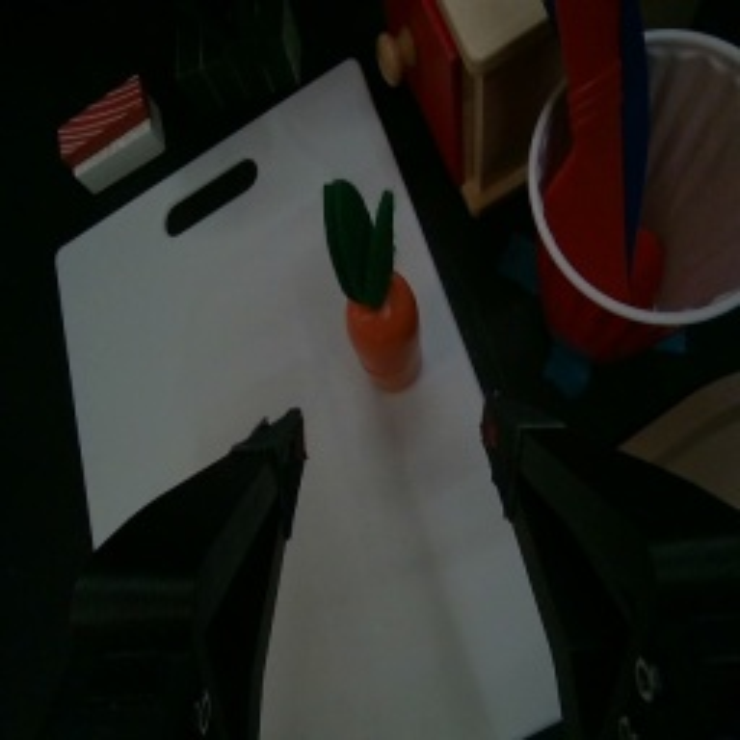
> How far is the spot at (273,703) from me, looking through this camera, in millimetres? A rough figure will do.
269
> Is the spot at (114,183) set back farther from the camera than the spot at (281,689)?
yep
> Could you check which is nearer to the camera, the spot at (192,458) or the spot at (388,646)?
spot at (388,646)
> Kindly provide the distance between the spot at (388,646) and the spot at (330,342). (in millimetres) A rough figure will do.
148
